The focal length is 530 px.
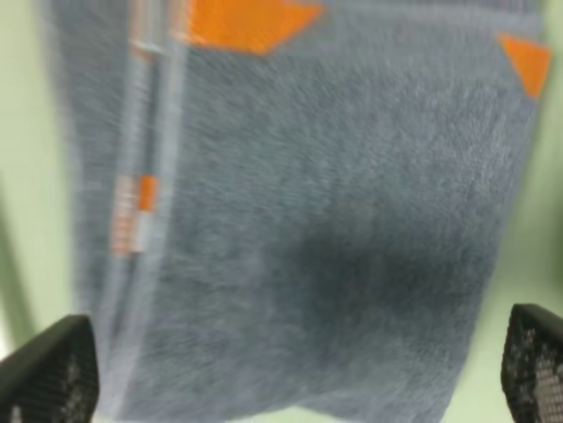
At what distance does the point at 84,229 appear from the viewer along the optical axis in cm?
19.0

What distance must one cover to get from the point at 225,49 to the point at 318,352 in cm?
11.6

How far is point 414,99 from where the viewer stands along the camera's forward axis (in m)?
0.188

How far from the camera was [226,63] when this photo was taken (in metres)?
0.178

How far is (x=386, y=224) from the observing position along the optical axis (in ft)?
0.655

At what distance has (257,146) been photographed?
18.7cm

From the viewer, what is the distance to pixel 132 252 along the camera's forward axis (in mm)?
193

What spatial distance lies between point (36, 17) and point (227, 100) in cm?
7.6

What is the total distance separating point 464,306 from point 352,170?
72mm

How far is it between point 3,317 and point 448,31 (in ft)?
0.672

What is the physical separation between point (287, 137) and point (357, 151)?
2.6 centimetres

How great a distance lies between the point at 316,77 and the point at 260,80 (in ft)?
0.062

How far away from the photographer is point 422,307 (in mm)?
210

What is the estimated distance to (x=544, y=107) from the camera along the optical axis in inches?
7.63

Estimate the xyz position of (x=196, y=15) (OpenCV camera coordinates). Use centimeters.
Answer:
(-2.8, -6.3, 17.3)

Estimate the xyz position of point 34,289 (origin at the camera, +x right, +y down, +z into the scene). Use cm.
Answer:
(-10.3, 3.2, 22.5)

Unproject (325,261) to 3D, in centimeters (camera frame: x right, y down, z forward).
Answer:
(1.6, 1.8, 20.1)

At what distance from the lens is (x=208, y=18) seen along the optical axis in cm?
17.4
